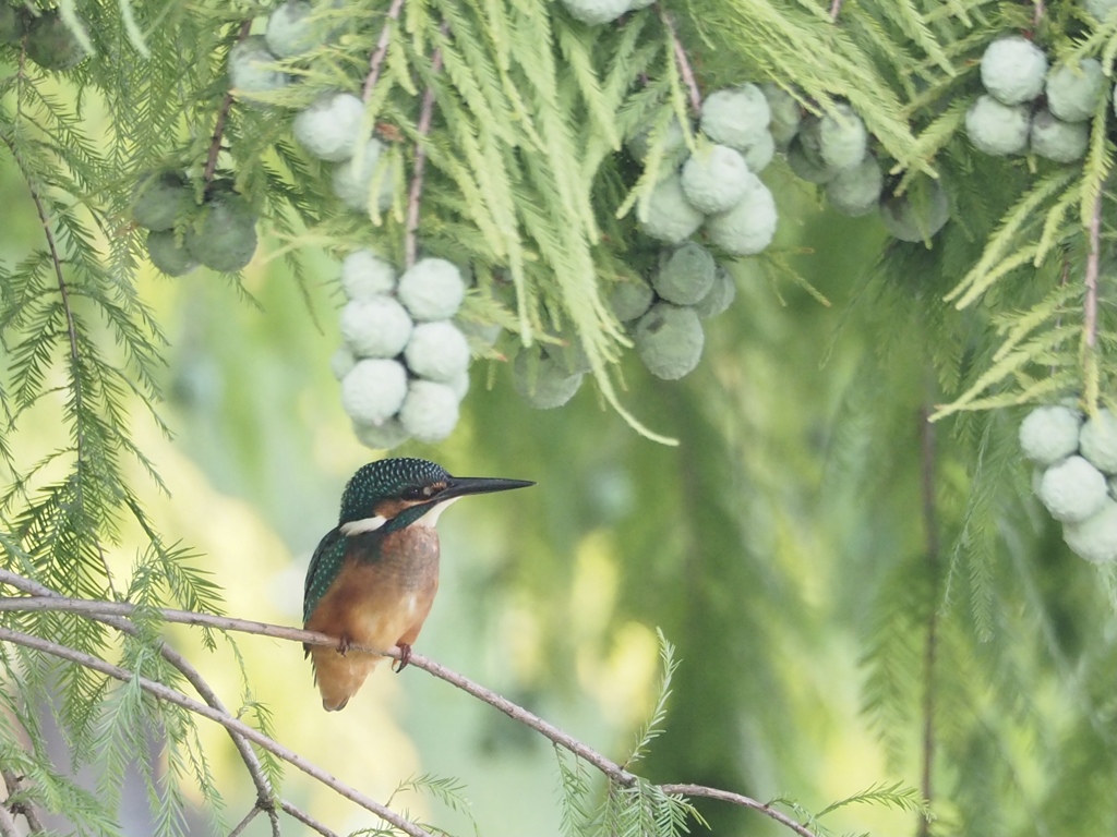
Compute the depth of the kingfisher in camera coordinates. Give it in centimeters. The depth at the kingfisher is 90.6cm.
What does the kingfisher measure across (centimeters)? The true width of the kingfisher is 5.4cm.
